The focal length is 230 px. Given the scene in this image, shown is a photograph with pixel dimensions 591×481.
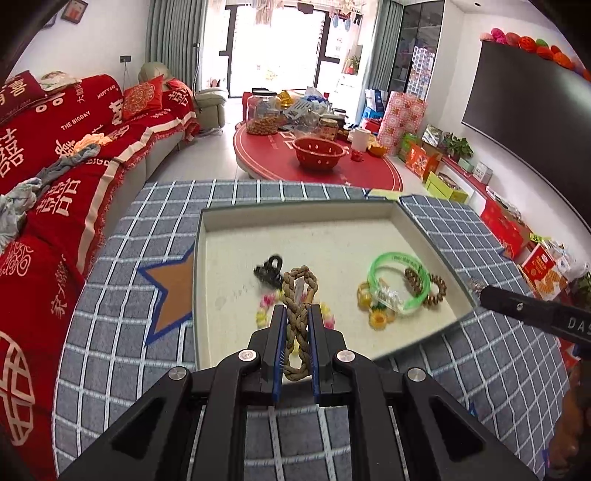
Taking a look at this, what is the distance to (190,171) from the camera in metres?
1.51

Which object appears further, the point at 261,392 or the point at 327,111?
the point at 327,111

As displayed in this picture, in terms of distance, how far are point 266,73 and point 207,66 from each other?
1204 mm

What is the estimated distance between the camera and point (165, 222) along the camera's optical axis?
29.0cm

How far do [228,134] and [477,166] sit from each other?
2567mm

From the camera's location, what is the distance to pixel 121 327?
173 mm

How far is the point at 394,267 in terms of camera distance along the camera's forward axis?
27.6 centimetres

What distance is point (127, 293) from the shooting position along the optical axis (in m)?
0.20

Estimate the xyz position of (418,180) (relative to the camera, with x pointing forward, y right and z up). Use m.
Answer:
(1.934, 1.177, 0.716)

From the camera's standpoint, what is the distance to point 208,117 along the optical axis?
1.87 m

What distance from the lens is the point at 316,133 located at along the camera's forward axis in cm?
92.8

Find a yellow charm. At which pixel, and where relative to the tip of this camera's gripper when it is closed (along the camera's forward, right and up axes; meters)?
(380,319), offset (0.083, 0.083, -0.032)

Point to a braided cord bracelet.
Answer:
(297, 292)

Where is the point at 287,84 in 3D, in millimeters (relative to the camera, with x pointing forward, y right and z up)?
(3542, -206, 3252)

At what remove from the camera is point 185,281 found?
227mm

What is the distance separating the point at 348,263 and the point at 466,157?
2.42 metres

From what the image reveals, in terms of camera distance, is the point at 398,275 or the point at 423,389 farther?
the point at 398,275

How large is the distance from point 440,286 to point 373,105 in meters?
3.07

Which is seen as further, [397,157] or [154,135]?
[397,157]
